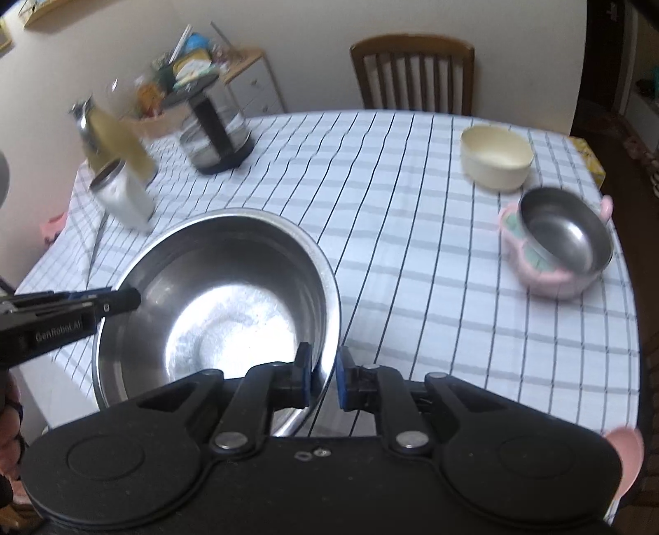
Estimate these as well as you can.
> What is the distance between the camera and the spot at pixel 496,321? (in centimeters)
28.8 cm
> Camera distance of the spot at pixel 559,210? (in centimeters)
27.8 cm
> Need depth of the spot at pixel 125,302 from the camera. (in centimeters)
18.2 cm
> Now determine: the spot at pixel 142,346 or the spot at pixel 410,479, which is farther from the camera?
the spot at pixel 142,346
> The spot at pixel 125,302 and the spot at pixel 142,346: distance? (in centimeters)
3.5 cm
